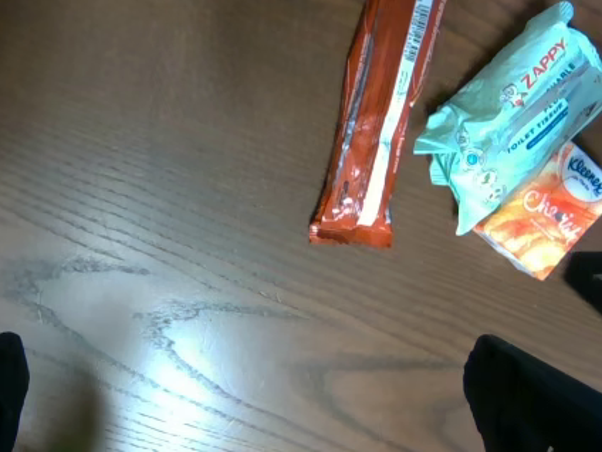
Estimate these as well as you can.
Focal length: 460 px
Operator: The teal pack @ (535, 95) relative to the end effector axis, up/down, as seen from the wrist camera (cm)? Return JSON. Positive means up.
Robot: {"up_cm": 1.1}
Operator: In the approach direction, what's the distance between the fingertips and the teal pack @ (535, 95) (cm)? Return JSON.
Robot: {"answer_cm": 18.2}
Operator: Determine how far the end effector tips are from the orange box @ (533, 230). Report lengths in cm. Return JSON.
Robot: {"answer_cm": 24.9}
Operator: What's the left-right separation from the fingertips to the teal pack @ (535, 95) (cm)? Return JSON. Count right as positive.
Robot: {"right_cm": 16.1}
